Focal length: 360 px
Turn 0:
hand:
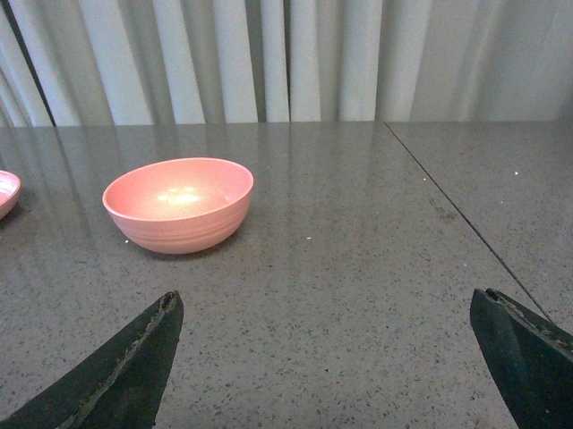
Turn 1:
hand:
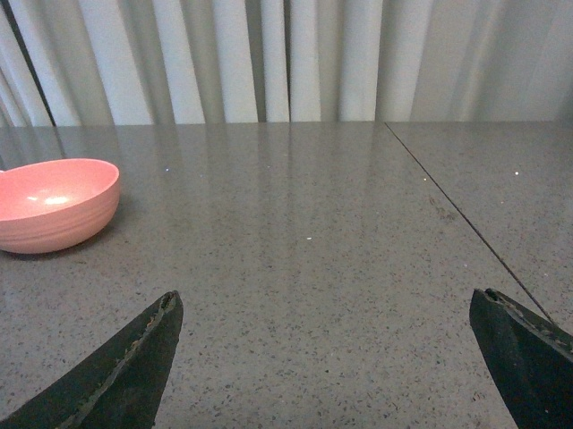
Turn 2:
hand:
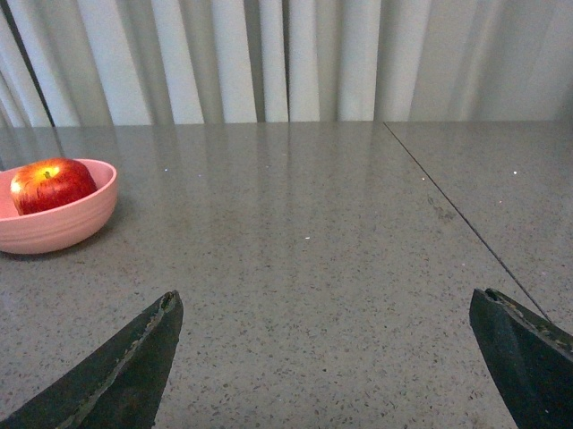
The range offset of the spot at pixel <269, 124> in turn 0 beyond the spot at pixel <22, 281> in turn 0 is 16in.
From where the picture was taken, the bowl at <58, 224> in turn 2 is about 11in away.
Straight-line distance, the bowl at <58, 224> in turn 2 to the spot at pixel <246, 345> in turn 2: 7in.
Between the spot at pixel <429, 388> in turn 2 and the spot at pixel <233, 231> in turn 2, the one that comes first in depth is the spot at pixel <429, 388> in turn 2.
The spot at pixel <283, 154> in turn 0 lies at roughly 22in from the camera.
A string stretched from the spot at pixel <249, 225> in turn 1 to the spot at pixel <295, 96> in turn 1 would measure 16in.
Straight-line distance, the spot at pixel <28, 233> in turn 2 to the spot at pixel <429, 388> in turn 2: 12in.
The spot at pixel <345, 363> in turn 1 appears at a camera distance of 9in.
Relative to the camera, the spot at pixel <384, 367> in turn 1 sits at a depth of 8in.
